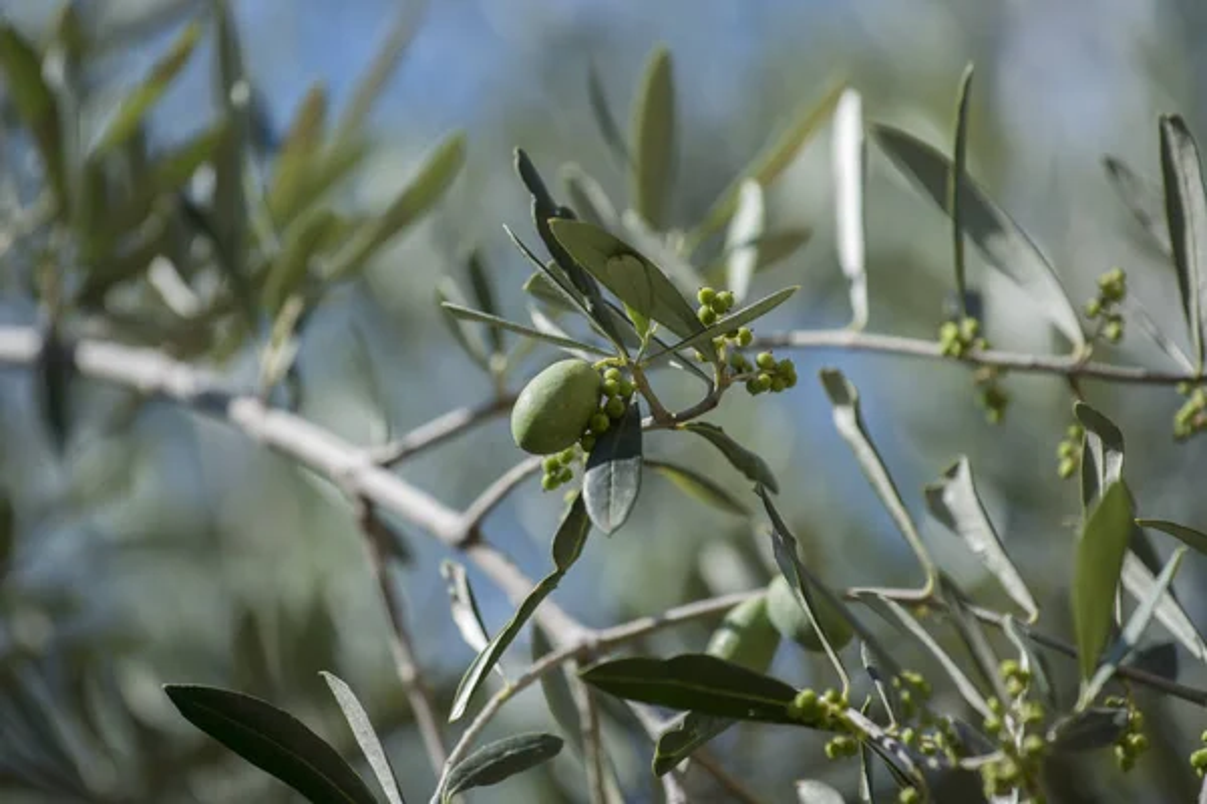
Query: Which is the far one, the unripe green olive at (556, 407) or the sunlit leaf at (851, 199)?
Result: The sunlit leaf
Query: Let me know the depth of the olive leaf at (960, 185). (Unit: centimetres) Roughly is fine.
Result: Approximately 41 cm
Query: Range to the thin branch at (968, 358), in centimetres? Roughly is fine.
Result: Approximately 41 cm
